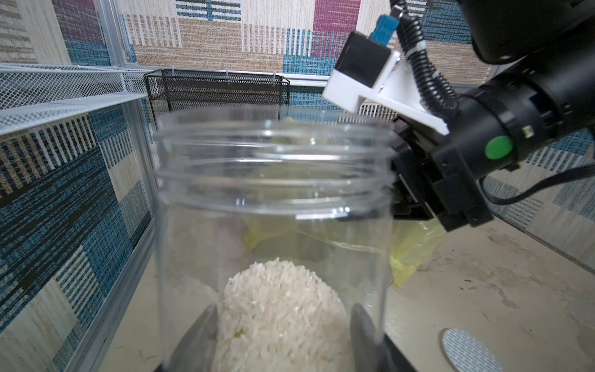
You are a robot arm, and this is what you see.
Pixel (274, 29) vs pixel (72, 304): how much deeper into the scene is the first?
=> ~21.8 cm
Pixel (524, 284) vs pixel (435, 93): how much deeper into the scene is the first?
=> ~32.4 cm
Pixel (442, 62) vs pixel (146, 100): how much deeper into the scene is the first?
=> ~15.0 cm
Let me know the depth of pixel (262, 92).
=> ~63.1 cm
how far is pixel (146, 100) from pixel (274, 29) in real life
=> ~39.4 cm
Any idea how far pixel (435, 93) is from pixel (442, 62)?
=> ~80.3 cm
